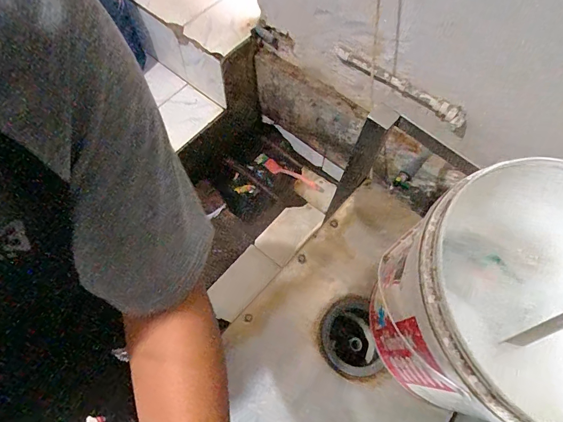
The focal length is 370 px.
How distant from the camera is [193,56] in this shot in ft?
4.099

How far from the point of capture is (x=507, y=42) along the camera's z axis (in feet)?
2.350

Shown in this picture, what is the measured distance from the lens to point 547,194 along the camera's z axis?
0.488 m

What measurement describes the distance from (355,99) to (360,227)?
582 millimetres

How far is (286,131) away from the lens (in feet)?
5.024

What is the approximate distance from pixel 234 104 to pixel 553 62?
3.821 feet

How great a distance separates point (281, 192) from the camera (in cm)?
167.8

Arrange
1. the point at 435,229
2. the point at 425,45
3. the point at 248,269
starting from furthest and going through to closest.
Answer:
the point at 248,269 → the point at 425,45 → the point at 435,229

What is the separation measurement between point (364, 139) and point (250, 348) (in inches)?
32.78

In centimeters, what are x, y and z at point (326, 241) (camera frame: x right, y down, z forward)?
(8.7, 5.8, 70.6)

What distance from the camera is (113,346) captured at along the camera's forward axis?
498mm

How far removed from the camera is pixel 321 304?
66.3 centimetres

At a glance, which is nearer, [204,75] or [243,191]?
[204,75]

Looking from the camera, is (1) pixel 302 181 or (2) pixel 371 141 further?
(1) pixel 302 181

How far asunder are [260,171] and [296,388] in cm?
122.5

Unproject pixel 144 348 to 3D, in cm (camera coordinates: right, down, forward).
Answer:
(-12.6, 12.7, 33.7)

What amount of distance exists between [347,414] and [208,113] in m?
1.143

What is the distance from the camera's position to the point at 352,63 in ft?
3.512

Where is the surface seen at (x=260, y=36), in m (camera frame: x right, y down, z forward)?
(-0.070, -0.597, 1.250)

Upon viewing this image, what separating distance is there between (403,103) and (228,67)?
746 mm

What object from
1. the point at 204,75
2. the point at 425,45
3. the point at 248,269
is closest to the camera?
the point at 425,45

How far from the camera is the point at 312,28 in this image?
110.5 centimetres

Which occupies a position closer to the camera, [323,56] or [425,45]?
[425,45]
